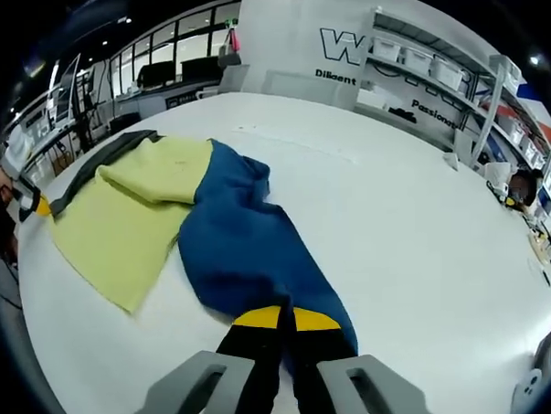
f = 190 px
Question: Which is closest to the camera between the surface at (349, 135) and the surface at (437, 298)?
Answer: The surface at (437, 298).

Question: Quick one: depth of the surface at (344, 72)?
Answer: 187.7 cm.

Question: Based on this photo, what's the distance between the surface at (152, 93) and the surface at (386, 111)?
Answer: 254.7 cm.

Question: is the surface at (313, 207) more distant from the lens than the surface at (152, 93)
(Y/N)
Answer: N.

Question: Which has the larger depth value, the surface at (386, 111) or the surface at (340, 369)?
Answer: The surface at (386, 111).

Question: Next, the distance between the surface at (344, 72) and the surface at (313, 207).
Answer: 250.3 cm.

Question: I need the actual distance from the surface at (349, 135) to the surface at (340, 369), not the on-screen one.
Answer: 52.4 cm.

